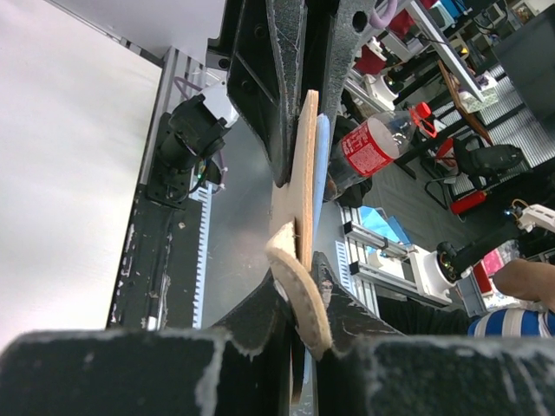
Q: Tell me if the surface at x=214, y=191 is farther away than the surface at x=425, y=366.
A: Yes
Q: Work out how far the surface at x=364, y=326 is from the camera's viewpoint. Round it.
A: 8 cm, roughly.
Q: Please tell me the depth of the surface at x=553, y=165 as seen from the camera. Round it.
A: The depth is 367 cm.
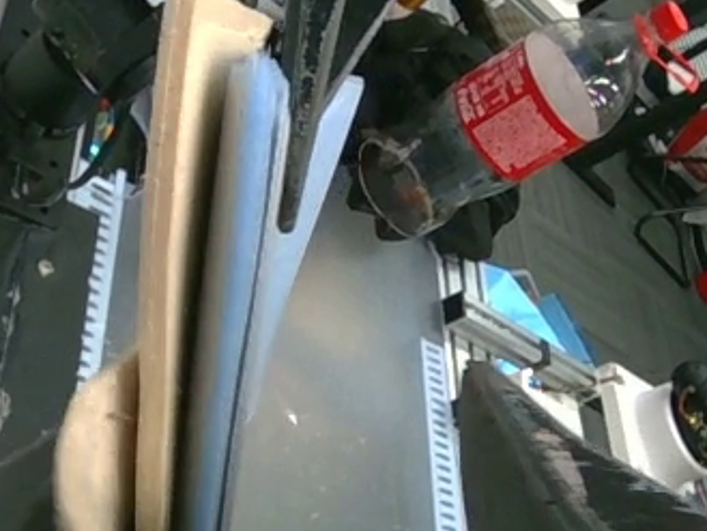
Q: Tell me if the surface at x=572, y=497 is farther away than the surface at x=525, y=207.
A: No
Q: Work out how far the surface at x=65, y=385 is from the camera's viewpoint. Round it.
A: 57 cm, roughly.
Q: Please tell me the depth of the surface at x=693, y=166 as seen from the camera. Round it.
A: The depth is 413 cm.
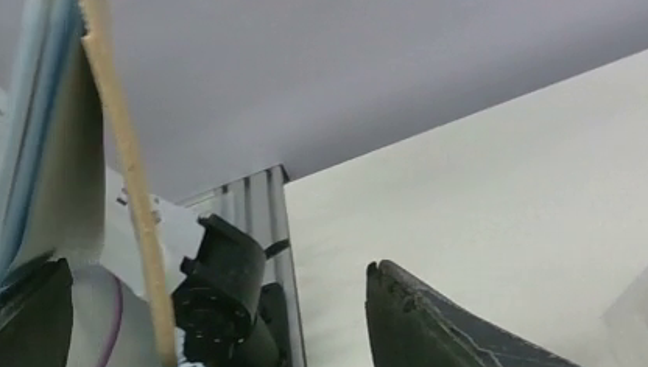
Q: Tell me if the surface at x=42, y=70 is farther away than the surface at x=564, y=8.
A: No
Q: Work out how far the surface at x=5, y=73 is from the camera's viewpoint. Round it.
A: 73 cm, roughly.
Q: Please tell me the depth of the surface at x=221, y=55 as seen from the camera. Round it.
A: The depth is 75 cm.
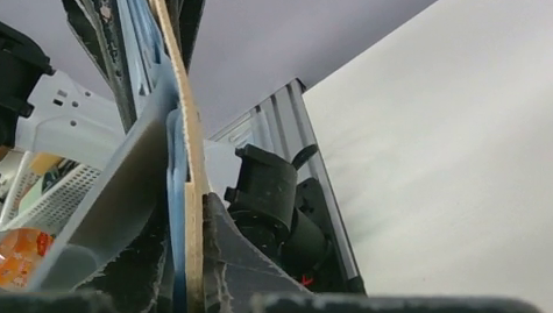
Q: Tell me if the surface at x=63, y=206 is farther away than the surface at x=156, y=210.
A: Yes
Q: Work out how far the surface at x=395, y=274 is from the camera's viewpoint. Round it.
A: 49 cm, roughly.
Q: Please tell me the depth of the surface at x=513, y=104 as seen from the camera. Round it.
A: The depth is 52 cm.
